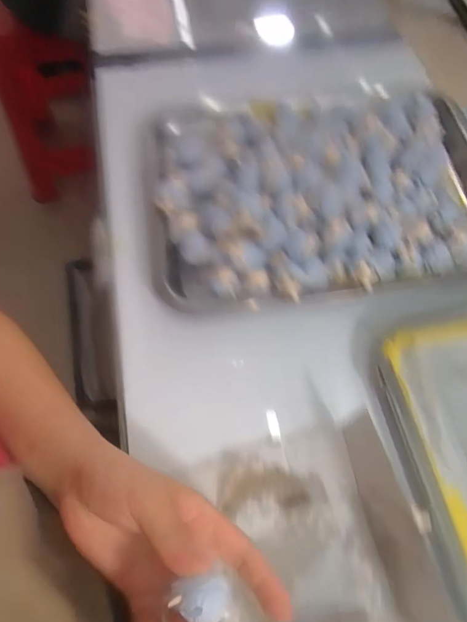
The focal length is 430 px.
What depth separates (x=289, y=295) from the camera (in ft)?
1.238

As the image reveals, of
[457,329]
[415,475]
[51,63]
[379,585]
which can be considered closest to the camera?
[379,585]

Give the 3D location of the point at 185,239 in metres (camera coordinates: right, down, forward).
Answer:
(-0.044, -0.065, 0.412)

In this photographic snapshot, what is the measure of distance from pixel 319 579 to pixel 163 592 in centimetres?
11.0

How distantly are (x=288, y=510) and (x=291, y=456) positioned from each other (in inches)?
1.63

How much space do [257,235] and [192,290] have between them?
2.92 inches

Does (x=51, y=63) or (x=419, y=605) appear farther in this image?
(x=51, y=63)

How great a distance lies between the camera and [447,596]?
0.252m

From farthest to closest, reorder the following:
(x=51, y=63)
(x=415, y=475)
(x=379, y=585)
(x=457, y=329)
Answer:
(x=51, y=63)
(x=457, y=329)
(x=415, y=475)
(x=379, y=585)

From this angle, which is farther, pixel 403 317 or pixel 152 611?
pixel 403 317

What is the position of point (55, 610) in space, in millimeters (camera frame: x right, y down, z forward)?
(-99, 168, 230)

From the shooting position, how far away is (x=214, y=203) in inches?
16.00

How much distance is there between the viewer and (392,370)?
1.155 ft

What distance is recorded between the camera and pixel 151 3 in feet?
3.677

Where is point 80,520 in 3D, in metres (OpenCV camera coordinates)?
(-0.093, 0.128, 0.255)

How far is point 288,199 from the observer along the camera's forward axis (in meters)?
0.391

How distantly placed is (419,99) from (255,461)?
0.453 metres

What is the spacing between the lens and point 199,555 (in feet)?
0.700

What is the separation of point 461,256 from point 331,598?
1.033 ft

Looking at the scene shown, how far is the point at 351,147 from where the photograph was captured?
1.515ft

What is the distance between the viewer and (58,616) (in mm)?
229

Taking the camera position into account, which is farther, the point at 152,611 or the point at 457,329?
the point at 457,329

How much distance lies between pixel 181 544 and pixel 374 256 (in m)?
0.294
